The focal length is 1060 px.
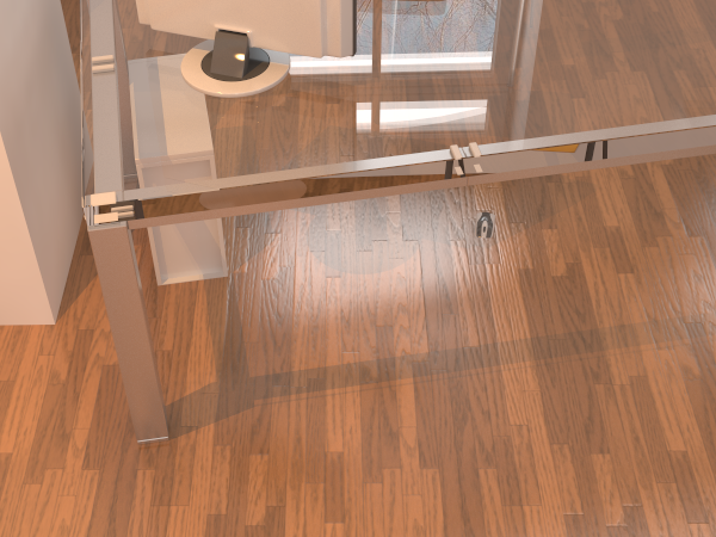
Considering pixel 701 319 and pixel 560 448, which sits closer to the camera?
pixel 560 448

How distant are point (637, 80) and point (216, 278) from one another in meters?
1.25

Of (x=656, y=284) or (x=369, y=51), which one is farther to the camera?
(x=656, y=284)

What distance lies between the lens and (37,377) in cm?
268

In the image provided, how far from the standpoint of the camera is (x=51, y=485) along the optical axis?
2.43m

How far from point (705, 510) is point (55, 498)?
147 cm

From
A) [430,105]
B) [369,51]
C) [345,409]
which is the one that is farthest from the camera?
[345,409]

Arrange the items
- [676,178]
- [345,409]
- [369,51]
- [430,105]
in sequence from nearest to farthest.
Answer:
[430,105]
[369,51]
[345,409]
[676,178]

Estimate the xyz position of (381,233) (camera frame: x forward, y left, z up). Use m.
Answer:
(3.09, -0.07, 0.10)

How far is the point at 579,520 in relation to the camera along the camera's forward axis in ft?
7.81

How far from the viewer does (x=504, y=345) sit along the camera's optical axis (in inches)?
109

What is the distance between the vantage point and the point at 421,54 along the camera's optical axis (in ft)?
7.85

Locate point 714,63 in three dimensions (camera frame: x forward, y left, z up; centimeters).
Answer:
(235, -76, 44)

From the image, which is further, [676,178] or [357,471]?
[676,178]

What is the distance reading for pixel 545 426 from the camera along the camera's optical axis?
2.57 meters

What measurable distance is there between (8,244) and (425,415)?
1.12 meters

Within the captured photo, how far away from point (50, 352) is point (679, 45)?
5.61 ft

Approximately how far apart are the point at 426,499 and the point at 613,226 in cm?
111

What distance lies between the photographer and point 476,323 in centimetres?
282

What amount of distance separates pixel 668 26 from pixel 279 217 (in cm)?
121

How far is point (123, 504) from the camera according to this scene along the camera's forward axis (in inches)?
94.4

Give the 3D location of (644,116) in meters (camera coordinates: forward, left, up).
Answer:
(2.21, -0.58, 0.31)

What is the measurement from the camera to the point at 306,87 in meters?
2.30
